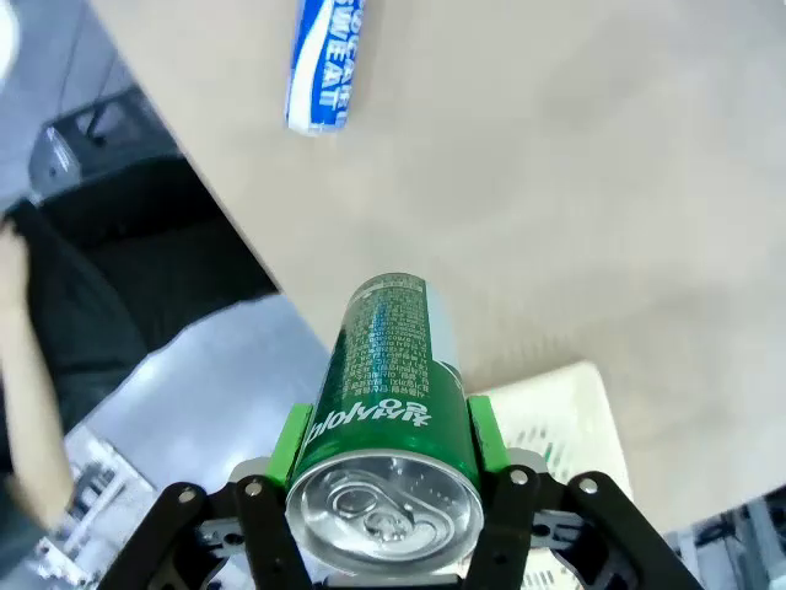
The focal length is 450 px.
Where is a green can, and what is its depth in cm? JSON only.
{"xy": [388, 424], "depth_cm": 10.5}
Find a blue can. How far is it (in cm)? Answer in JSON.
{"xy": [328, 64], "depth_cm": 30.2}
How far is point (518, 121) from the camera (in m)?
0.332
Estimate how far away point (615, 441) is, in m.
0.447
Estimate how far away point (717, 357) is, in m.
0.381
